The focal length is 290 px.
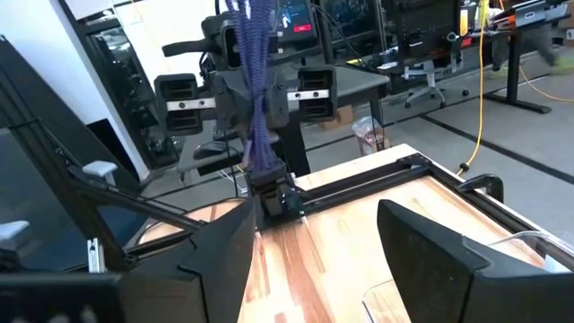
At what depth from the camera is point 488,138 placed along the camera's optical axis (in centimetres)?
244.6

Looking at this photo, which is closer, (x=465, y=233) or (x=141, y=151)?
(x=465, y=233)

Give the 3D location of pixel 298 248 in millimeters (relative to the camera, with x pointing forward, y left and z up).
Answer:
(574, -12, -172)

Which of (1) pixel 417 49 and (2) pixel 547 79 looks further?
(2) pixel 547 79

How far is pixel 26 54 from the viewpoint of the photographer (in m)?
2.65

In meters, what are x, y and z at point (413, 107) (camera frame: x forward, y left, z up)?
(3.542, -1.478, 0.669)

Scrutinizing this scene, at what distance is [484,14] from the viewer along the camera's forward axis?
239.7 centimetres

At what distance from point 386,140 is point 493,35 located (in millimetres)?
1165

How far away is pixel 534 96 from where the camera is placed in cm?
294.2

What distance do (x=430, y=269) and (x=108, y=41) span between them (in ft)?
12.65

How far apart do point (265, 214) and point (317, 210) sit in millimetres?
120

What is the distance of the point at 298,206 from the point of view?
0.66 metres

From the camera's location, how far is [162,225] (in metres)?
0.77

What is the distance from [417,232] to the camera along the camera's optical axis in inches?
3.03

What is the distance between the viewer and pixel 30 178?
1508mm

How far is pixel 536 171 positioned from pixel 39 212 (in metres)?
2.98

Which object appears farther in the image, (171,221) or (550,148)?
(550,148)
